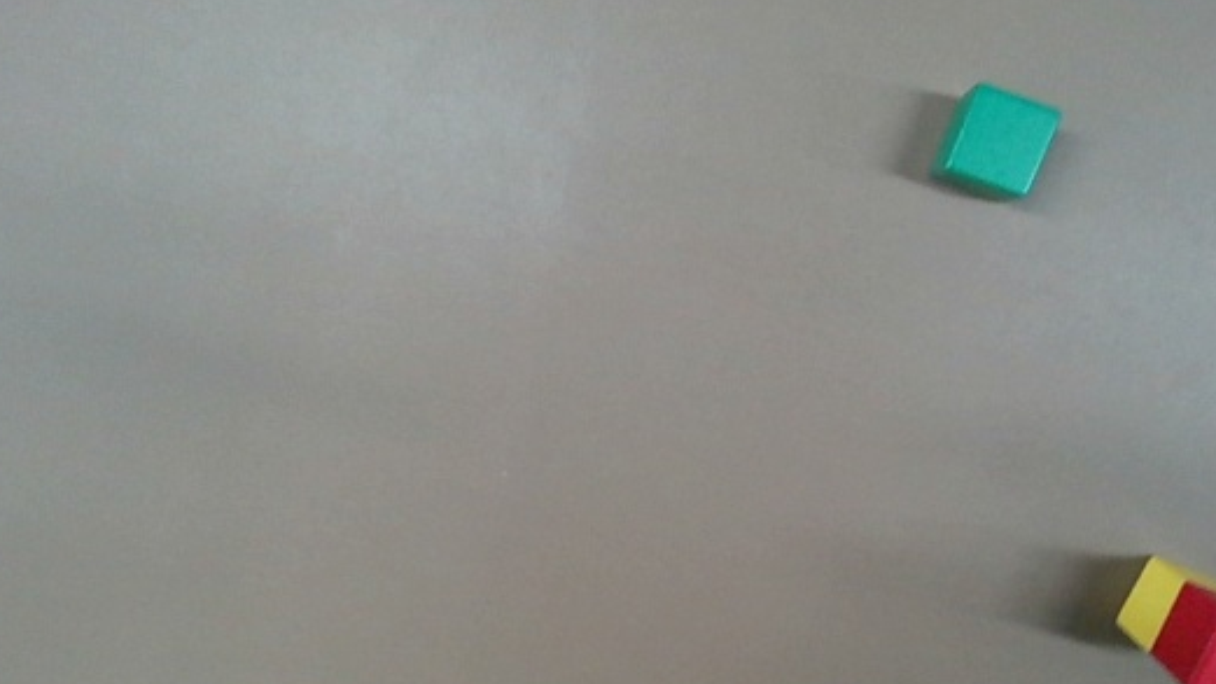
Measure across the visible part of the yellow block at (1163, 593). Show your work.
Real size: about 6.0 cm
Edge pixels: (1118, 625), (1195, 572)
Size in the image = sqrt((1195 - 1118)^2 + (625 - 572)^2) = 93 px
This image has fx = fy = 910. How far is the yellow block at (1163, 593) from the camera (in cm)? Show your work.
Distance from the camera = focal length * real size / size in the image = 910 * 6.0 / 93 = 58.7 cm
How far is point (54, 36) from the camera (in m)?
0.596
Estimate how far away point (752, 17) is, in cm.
54.4
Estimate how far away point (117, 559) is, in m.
0.658
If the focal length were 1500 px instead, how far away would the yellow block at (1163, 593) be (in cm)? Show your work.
Distance from the camera = focal length * real size / size in the image = 1500 * 6.0 / 93 = 96.8 cm
